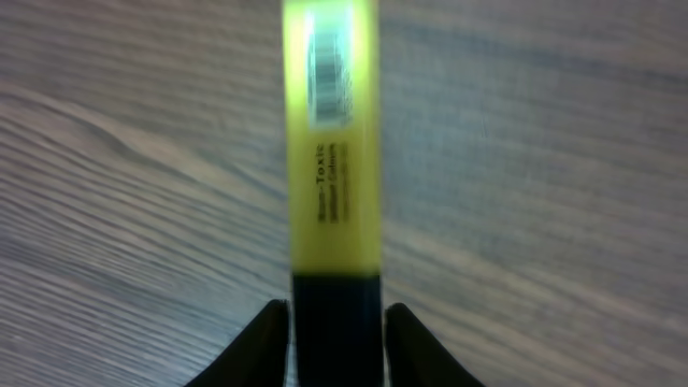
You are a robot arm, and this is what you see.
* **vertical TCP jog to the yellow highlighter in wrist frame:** up 72 millimeters
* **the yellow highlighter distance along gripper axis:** 8 millimeters
